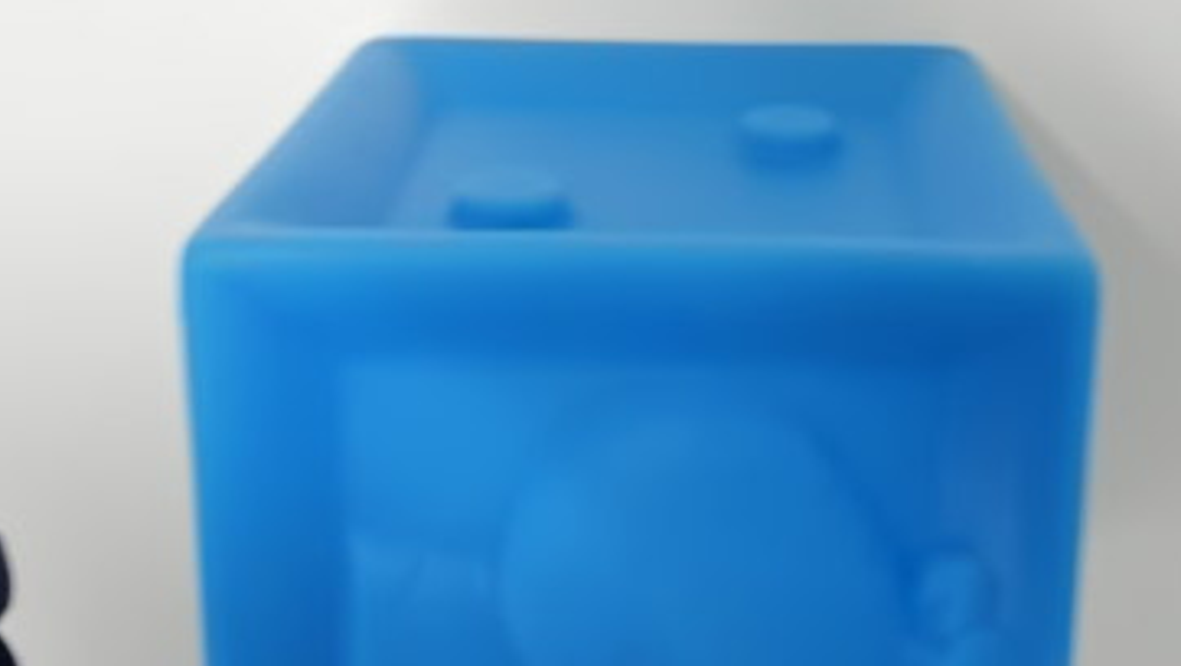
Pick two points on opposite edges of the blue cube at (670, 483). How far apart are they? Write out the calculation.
True size ≈ 5.2 cm
Edges: (200, 483), (1078, 483)
Size in pixels = 1078 − 200 = 878 px
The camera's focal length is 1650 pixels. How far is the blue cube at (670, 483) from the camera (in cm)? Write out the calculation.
Depth = focal length × true size / size in pixels = 1650 × 5.2 / 878 = 9.8 cm
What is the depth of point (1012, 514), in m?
0.10
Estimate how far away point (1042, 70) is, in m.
0.14
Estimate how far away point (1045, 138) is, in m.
0.15
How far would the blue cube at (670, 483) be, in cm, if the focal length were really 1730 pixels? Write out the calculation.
Depth = focal length × true size / size in pixels = 1730 × 5.2 / 878 = 10.2 cm
